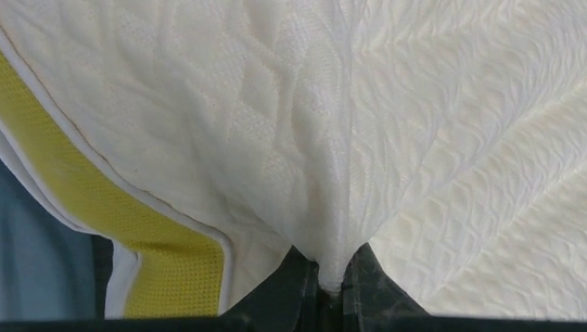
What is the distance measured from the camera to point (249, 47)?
132mm

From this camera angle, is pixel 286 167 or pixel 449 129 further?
pixel 449 129

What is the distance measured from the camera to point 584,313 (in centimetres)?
22.9

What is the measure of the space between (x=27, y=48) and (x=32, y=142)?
0.03 metres

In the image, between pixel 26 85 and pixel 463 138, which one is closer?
pixel 26 85

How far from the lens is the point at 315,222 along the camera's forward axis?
11.9 cm

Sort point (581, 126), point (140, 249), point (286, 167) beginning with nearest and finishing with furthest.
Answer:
point (286, 167) < point (140, 249) < point (581, 126)

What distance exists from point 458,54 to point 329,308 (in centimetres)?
14.3

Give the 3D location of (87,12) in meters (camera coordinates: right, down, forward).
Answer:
(-0.052, -0.039, 0.125)

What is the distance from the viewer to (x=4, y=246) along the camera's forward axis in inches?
7.81

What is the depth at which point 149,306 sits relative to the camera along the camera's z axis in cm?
15.3

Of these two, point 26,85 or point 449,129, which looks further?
point 449,129

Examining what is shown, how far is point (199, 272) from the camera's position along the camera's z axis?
0.486ft

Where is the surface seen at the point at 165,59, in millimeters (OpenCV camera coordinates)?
(-34, -28, 130)

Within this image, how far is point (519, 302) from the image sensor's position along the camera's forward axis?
0.21 metres

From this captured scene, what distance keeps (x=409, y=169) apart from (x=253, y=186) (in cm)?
8.1

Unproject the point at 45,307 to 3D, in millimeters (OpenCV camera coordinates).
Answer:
(-108, 62, 213)

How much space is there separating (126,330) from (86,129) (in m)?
0.11

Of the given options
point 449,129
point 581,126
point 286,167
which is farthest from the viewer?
point 581,126

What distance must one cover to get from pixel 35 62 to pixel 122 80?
0.069 ft

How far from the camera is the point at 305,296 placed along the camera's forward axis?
89 mm

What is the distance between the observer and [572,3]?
22.8cm

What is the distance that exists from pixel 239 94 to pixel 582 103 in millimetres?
205
